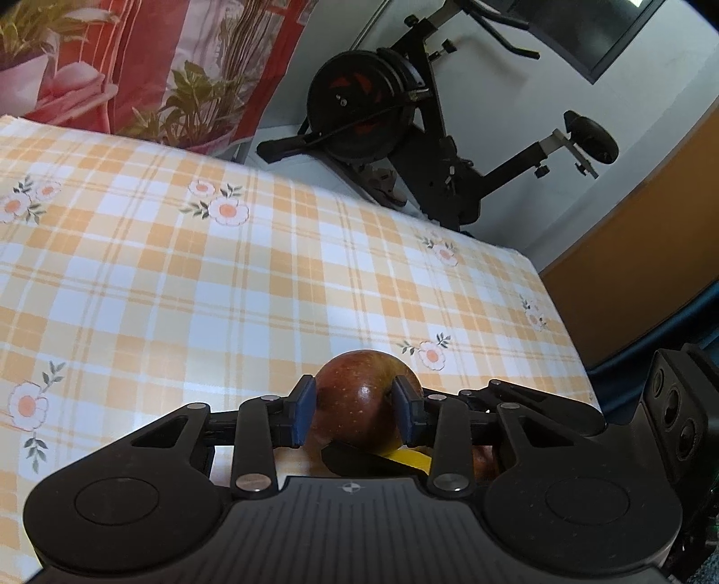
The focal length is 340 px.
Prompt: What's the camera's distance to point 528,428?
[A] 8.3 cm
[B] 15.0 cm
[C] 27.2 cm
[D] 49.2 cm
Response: [A] 8.3 cm

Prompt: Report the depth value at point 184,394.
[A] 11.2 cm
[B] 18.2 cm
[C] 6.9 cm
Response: [B] 18.2 cm

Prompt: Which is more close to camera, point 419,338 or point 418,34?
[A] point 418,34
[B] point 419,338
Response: [B] point 419,338

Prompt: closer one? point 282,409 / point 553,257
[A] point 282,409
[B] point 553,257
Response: [A] point 282,409

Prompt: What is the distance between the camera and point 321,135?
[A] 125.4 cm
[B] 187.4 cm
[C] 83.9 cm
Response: [A] 125.4 cm

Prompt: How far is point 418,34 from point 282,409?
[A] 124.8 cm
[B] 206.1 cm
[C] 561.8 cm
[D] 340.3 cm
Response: [A] 124.8 cm

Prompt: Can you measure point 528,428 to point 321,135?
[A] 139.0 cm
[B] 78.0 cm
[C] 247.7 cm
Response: [A] 139.0 cm

